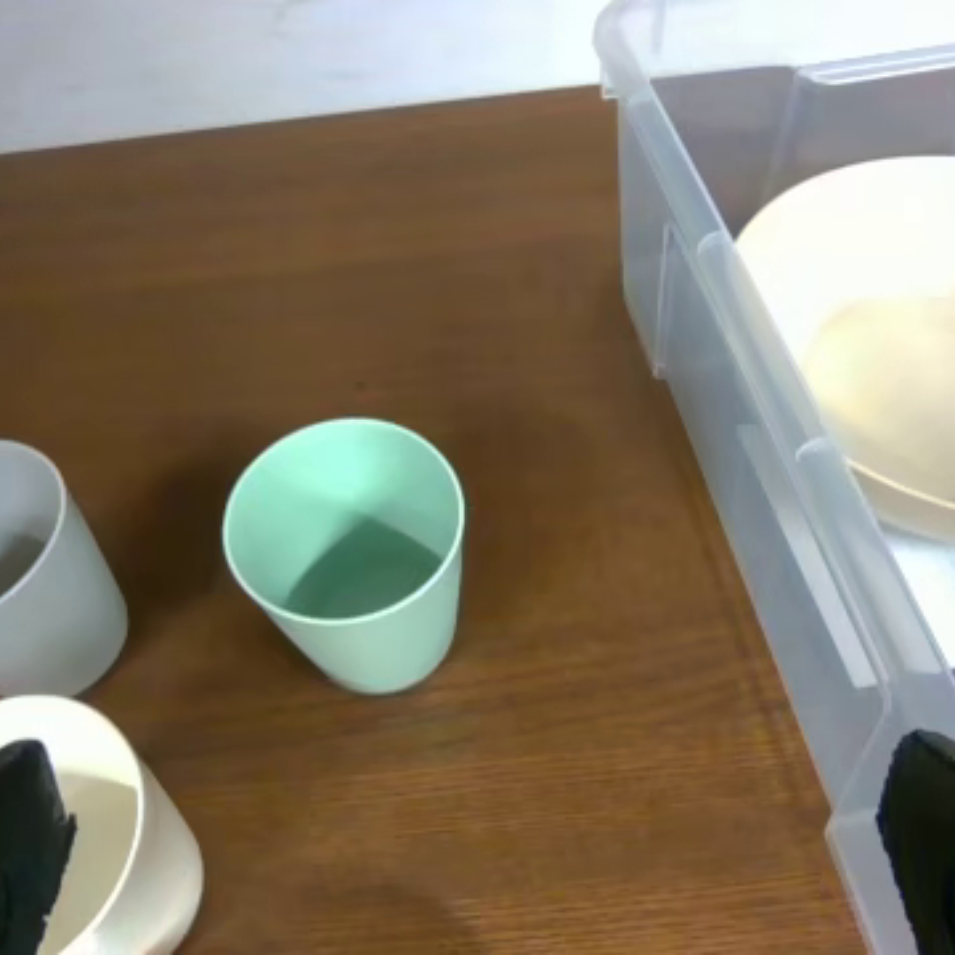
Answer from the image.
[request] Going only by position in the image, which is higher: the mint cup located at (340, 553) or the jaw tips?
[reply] the mint cup located at (340, 553)
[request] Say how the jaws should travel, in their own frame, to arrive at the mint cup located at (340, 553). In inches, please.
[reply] left 2.2, down 4.1, forward 8.7
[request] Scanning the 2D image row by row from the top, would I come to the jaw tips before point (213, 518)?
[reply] no
